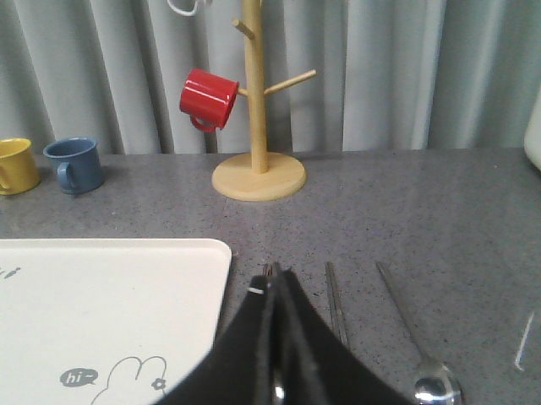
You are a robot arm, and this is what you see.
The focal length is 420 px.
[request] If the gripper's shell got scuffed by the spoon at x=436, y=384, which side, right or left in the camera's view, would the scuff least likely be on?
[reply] Left.
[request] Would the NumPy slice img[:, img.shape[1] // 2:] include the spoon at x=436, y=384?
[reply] Yes.
